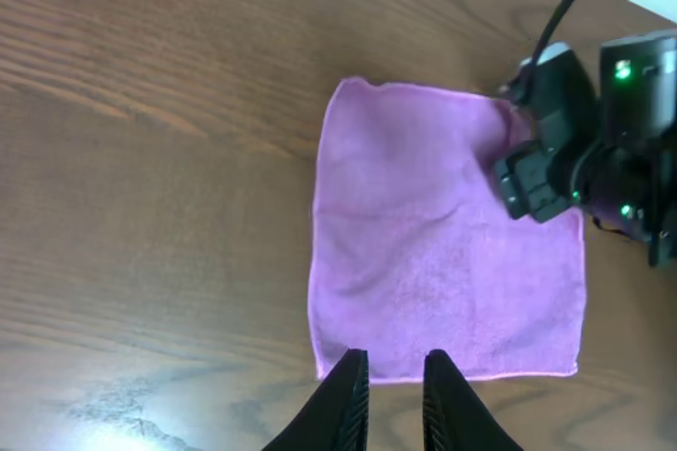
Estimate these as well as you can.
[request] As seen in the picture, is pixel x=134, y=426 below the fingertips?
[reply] yes
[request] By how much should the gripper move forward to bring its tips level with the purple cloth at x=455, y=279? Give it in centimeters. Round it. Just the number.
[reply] 27
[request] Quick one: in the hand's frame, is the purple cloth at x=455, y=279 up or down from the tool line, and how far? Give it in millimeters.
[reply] down 154
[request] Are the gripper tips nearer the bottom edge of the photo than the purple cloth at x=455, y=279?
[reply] yes
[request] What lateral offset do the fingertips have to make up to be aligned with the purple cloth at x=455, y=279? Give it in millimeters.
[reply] right 62
